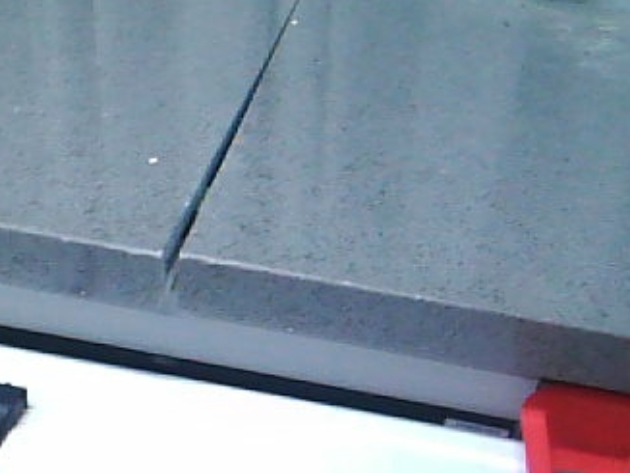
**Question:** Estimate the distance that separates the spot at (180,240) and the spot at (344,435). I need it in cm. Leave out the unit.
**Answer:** 15.0

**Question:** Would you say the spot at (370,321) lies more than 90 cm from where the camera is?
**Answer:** no

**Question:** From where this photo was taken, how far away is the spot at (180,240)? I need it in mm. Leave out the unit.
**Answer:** 549

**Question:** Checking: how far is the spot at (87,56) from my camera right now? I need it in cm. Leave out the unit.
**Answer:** 75.1

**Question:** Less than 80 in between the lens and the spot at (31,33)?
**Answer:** yes

